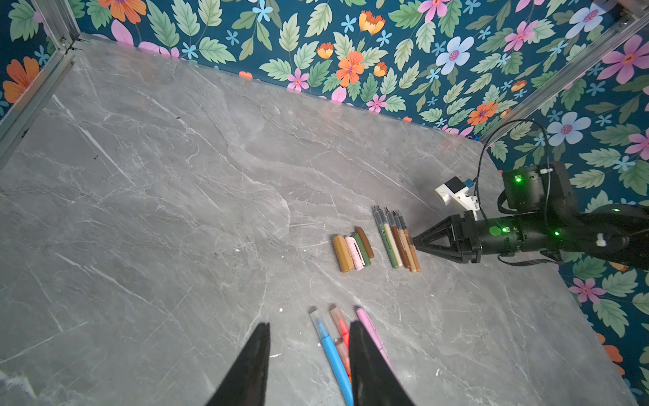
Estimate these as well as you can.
the brown pen cap near column 359, row 230 lateral side relative to the gripper - Right.
the brown pen cap near column 359, row 230 forward offset from the jaw tips along the gripper's pointing direction - 11.7 in.
